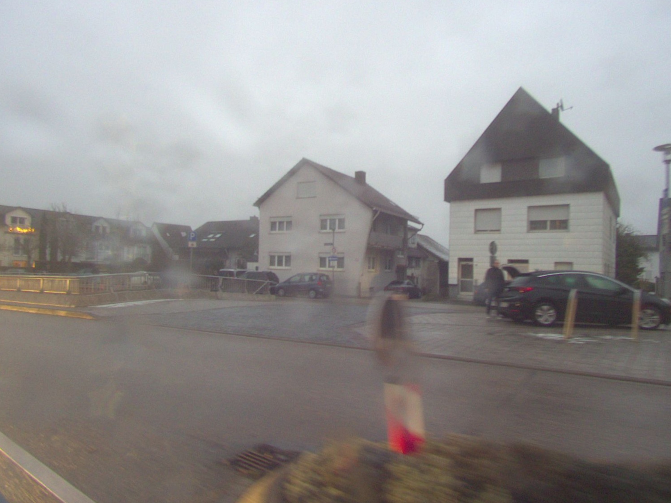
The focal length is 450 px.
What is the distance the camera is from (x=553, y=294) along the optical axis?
1134 cm

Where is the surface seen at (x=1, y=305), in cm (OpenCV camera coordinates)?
(-1233, 194, 1628)

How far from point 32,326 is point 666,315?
1574cm

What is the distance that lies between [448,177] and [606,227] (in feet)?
30.7

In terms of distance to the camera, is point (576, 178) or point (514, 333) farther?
point (576, 178)

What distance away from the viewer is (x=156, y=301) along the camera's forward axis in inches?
664

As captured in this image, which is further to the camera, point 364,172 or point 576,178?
point 364,172

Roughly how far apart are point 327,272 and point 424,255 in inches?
621

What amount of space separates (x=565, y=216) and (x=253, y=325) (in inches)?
852

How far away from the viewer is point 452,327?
10297 millimetres

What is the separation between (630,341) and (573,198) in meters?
19.0

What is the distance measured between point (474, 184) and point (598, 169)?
21.7 feet

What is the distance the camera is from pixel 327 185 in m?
33.4

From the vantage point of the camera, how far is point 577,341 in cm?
862

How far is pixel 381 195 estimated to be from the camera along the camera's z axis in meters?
40.9

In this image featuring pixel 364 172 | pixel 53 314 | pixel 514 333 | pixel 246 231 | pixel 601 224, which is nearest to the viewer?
pixel 514 333

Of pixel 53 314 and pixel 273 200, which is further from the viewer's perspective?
pixel 273 200

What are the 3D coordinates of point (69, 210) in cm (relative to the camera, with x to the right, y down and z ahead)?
(-3453, -517, 5743)

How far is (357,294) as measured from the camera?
105 feet

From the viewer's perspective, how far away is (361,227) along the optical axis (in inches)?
1252

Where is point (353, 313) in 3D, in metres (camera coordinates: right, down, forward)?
(0.52, 1.75, 13.07)

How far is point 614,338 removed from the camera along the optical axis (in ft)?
28.9

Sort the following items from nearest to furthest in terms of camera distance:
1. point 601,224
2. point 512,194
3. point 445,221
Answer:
1. point 601,224
2. point 512,194
3. point 445,221
